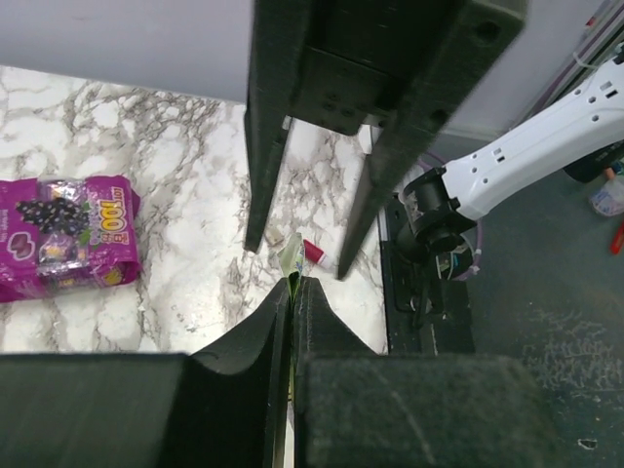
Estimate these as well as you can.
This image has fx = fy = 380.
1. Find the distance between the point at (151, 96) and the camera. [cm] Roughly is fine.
roughly 63 centimetres
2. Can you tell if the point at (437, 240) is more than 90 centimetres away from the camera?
no
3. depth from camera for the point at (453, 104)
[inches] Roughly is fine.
roughly 6 inches
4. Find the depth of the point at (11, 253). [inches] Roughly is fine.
roughly 16 inches
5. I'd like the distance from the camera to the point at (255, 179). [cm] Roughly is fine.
roughly 16 centimetres
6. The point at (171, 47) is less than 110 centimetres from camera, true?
yes
